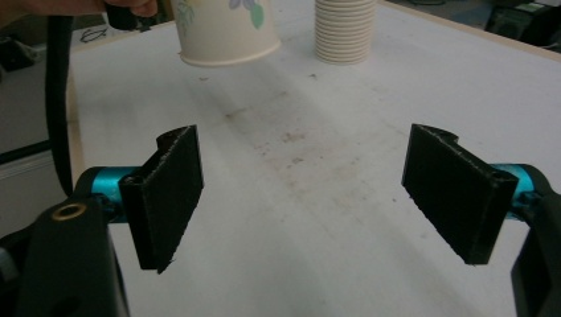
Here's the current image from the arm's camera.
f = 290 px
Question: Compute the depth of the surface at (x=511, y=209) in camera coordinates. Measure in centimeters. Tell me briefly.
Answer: In this image, the depth of the surface at (x=511, y=209) is roughly 8.1 cm.

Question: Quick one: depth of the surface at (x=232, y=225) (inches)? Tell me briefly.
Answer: Measured from the camera, the surface at (x=232, y=225) is 8.1 in away.

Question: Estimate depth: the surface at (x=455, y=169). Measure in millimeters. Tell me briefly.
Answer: The estimated depth of the surface at (x=455, y=169) from the camera is 86 mm.

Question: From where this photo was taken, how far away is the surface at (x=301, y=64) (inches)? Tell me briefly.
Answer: Relative to the camera, the surface at (x=301, y=64) sits at a depth of 14.6 in.

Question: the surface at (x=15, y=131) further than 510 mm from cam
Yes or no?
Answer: yes

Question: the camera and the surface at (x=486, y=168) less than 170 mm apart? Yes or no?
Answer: yes

